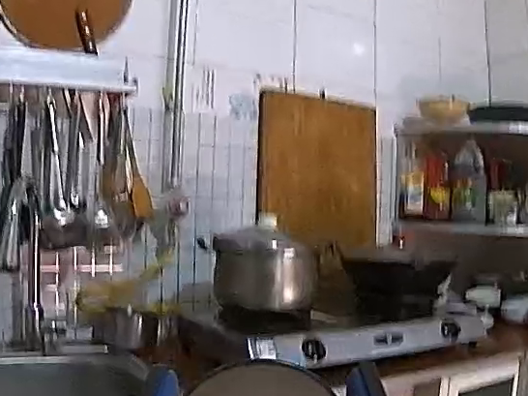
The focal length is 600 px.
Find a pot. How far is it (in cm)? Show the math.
Pixel: (268, 271)
Edge pixels: (216, 263), (316, 263)
Apparent size = 316 - 216 = 100 px
True size ≈ 22.0 cm
Depth = focal length × true size / apparent size = 600 × 22.0 / 100 = 132.0 cm
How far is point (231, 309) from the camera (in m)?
1.355
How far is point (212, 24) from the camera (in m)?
1.609
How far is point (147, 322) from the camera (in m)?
1.418
